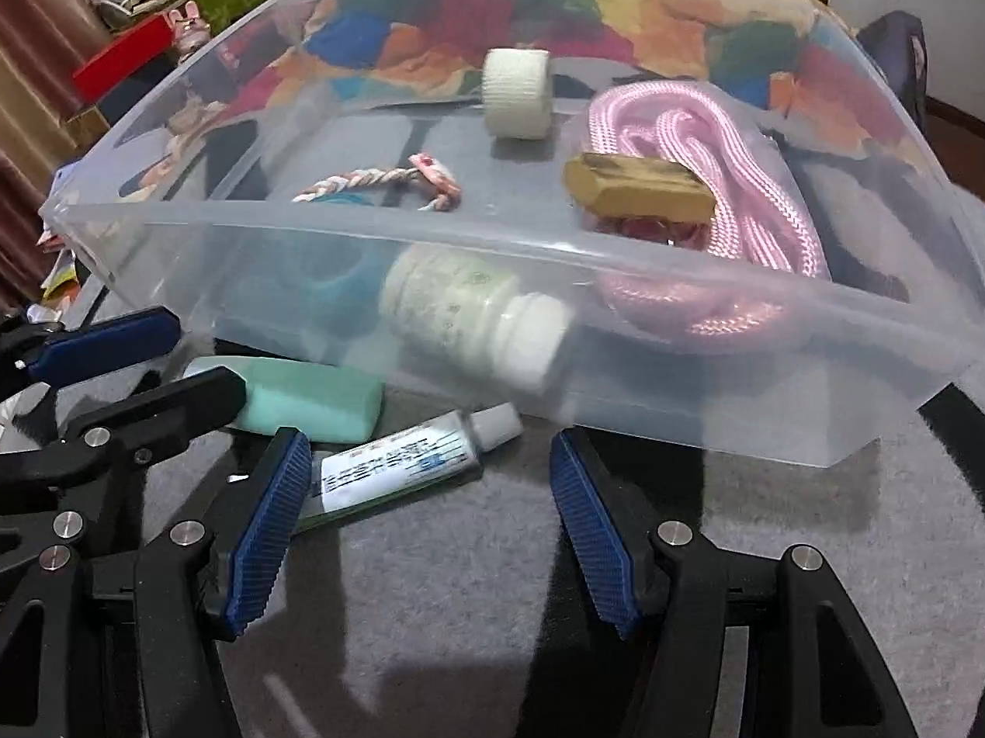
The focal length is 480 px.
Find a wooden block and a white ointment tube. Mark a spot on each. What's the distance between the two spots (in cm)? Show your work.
Wooden block: pixel (637, 188), depth ~ 10.8 cm
White ointment tube: pixel (404, 462), depth ~ 11.7 cm
Offset across the image ~ 8.9 cm
Depth offset = 11.7 - 10.8 = 0.9 cm
Distance = sqrt(offset across the image**2 + depth offset**2) = sqrt(8.9**2 + 0.9**2) = 8.9 cm
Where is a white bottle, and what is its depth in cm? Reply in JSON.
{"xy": [476, 310], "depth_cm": 9.0}
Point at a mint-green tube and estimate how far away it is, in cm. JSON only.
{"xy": [312, 403], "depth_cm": 13.2}
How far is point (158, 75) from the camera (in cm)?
95.4
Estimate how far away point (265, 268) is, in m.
0.103
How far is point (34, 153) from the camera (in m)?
1.123
